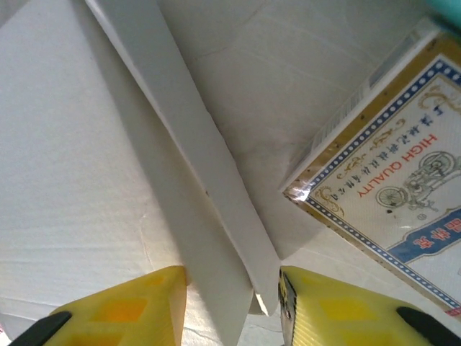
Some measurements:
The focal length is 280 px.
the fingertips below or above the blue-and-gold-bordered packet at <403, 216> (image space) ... Below.
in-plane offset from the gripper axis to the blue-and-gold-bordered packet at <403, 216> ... Right by 49 millimetres, up by 26 millimetres.
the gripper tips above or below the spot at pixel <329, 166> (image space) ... Below.
